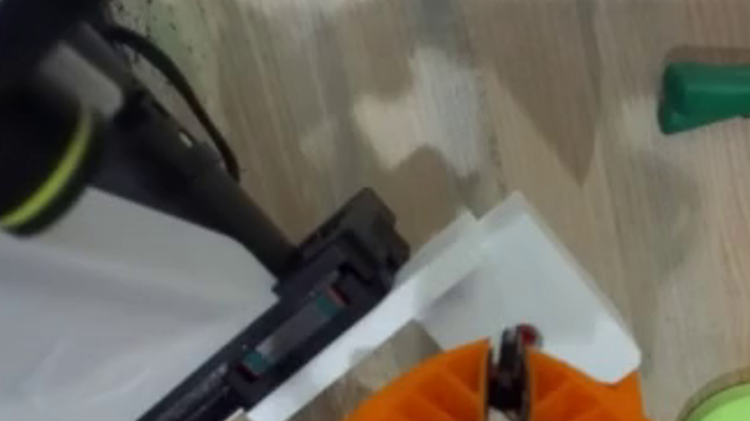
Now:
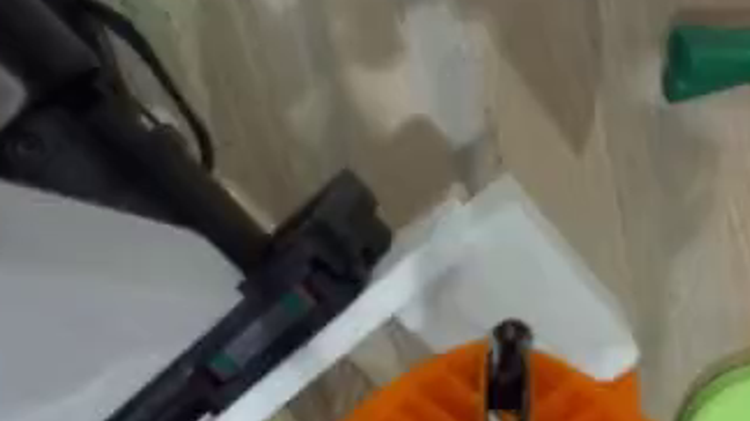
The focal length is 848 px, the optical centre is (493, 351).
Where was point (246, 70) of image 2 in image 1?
[263, 100]
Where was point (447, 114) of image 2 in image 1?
[454, 144]
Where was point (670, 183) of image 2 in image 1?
[665, 210]
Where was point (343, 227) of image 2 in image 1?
[369, 236]
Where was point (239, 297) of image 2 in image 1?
[274, 298]
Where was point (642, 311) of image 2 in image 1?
[639, 332]
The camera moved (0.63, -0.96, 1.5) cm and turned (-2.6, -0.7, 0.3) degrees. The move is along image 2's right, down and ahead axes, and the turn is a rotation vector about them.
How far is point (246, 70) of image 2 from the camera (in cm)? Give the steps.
Same point in image 1: (263, 100)
Lens distortion: small
Without the rotation = (263, 100) rotated by (2.6, 0.7, -0.3) degrees = (269, 60)
Parallax in x = 269 − 246 = 23 px
Pixels from centre = 269 − 493 = -224 px
Depth = (focal length × move right − pixels from centre × move ahead) ÷ parallax = (848 × 0.63 − (-224) × 1.5) ÷ 23 = (534.24 − (-336)) ÷ 23 = 870.24 ÷ 23 = 37.8 cm
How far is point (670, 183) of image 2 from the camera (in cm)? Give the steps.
Same point in image 1: (665, 210)
Lens distortion: small
Without the rotation = (665, 210) rotated by (2.6, 0.7, -0.3) degrees = (677, 169)
Parallax in y = 169 − 183 = -14 px
Pixels from centre = 169 − 351 = -182 px
Depth = (focal length × move down − pixels from centre × move ahead) ÷ parallax = (848 × (-0.96) − (-182) × 1.5) ÷ (-14) = (-814.08 − (-273)) ÷ (-14) = -541.08 ÷ (-14) = 38.6 cm
